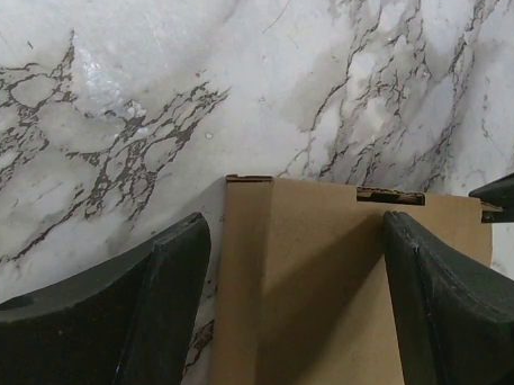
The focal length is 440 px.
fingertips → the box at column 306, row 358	0.04 m
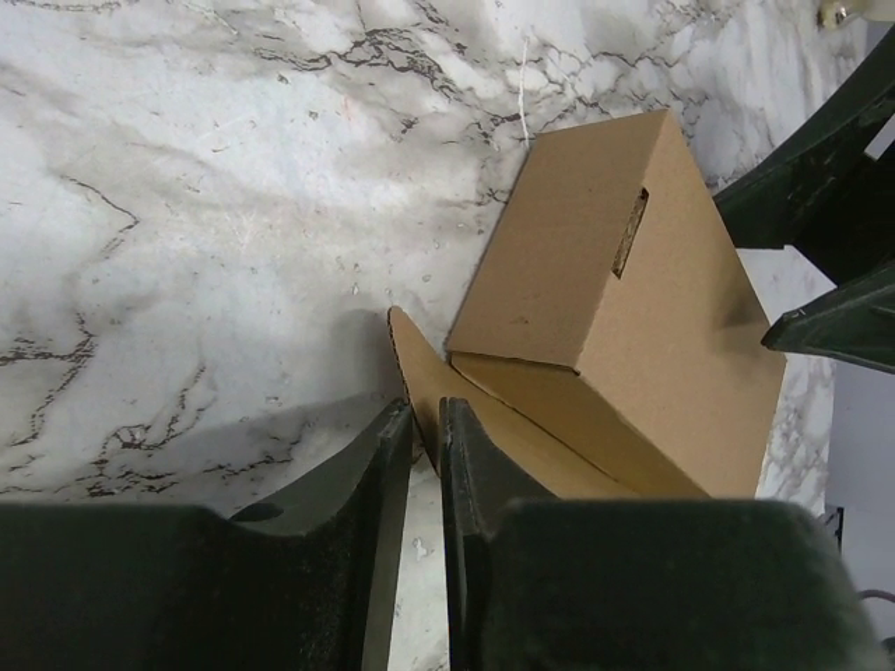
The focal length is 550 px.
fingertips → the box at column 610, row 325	0.06 m
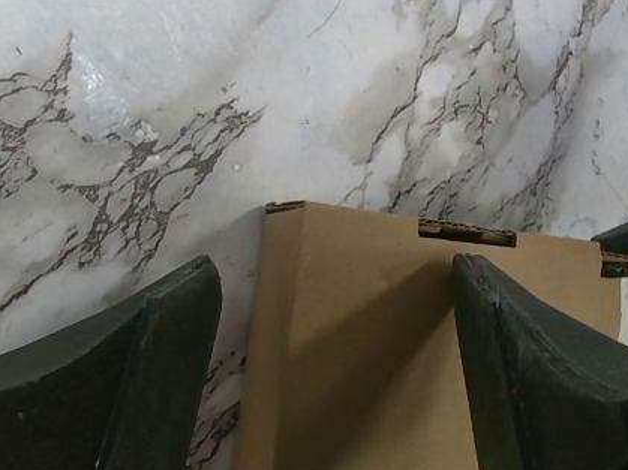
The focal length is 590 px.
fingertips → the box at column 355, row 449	0.04 m
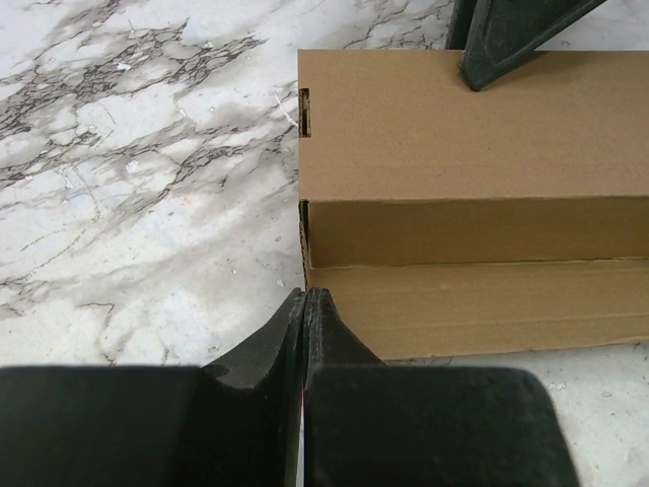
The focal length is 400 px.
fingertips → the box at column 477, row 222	0.08 m
